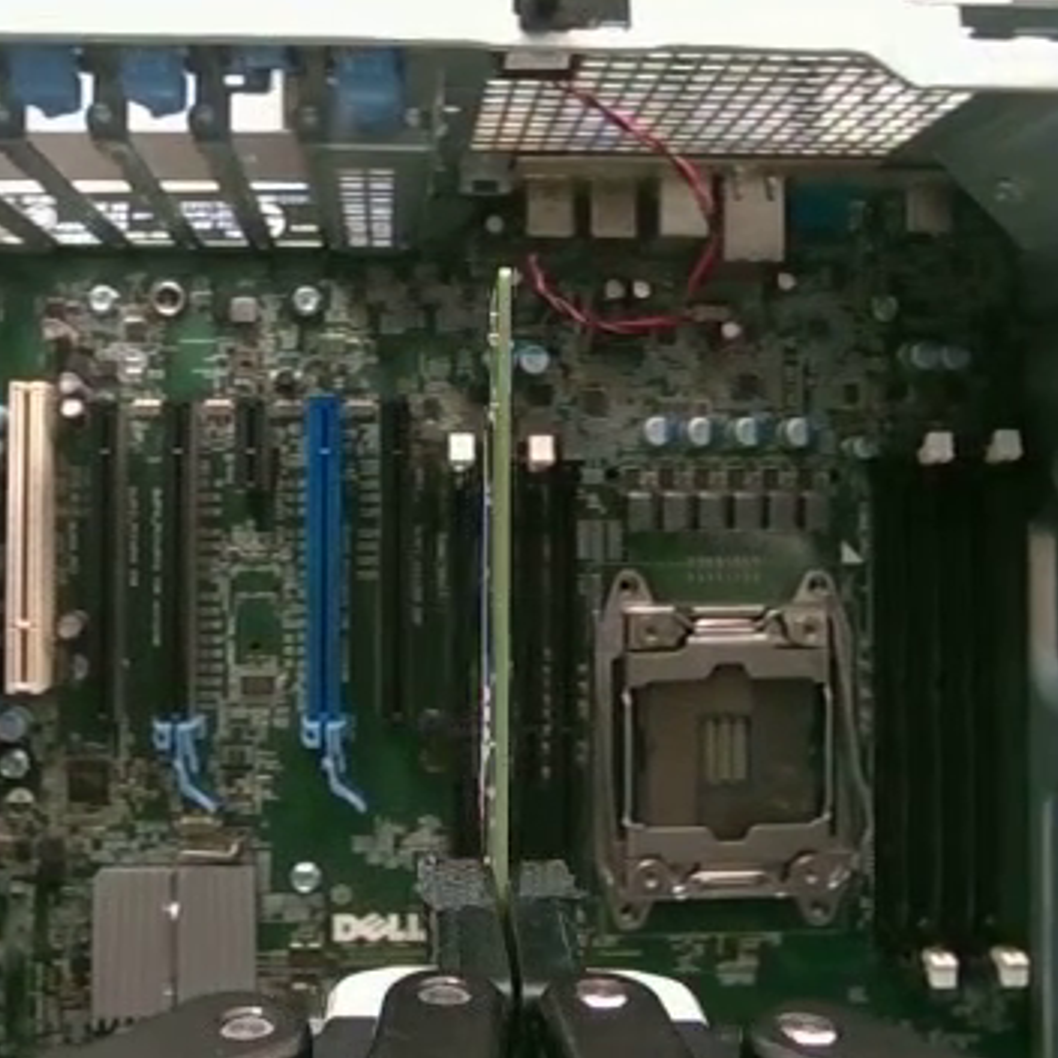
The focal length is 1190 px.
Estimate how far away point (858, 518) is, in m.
0.348
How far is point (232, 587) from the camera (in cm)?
34.0
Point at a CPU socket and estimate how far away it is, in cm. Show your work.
Position in the image: (731, 788)
Endpoints: (726, 609), (734, 897)
Size in pixels = √((734 − 726)² + (897 − 609)²) = 288 px
Physical size ≈ 8.3 cm
Depth = focal length × physical size / size in pixels = 1190 × 8.3 / 288 = 34.3 cm
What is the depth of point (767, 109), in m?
0.276
